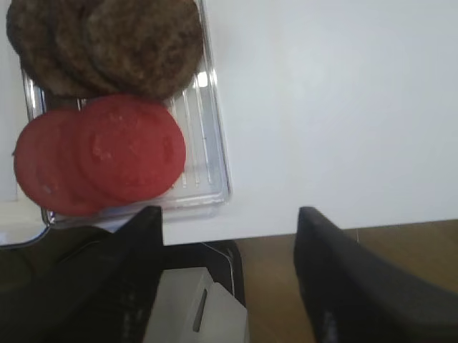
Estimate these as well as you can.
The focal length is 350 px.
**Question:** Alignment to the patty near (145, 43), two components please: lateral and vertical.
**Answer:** 6.0cm left, then 5.4cm up.

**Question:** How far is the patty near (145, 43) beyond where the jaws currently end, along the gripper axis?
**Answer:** 16.1cm.

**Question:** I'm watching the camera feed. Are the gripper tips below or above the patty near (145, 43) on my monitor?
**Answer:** Below.

